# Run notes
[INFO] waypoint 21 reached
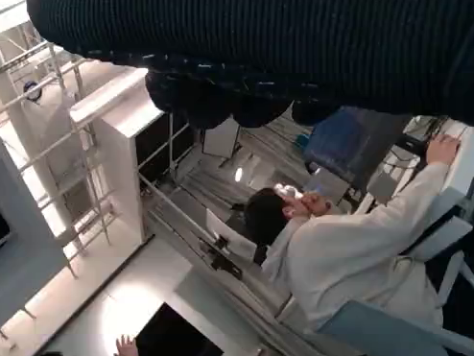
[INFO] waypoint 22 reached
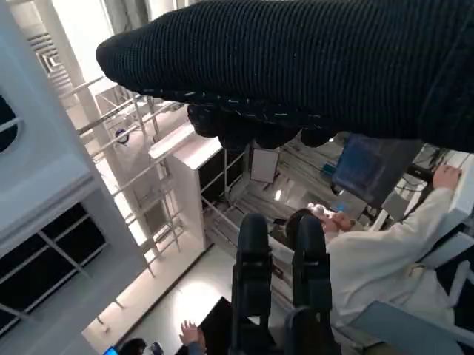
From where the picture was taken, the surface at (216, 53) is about 6.8 centimeters away.
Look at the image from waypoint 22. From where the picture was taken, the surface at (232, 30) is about 6.5 centimeters away.
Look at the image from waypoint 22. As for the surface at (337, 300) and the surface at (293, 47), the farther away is the surface at (337, 300).
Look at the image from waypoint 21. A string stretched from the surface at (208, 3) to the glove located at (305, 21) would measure 1.7 centimeters.
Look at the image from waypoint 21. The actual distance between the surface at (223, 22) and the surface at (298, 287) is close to 116.4 centimeters.
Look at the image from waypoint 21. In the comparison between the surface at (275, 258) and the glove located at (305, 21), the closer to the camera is the glove located at (305, 21).
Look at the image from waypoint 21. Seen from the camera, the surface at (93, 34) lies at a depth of 7.7 centimeters.
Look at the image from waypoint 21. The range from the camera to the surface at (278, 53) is 6.6 centimeters.
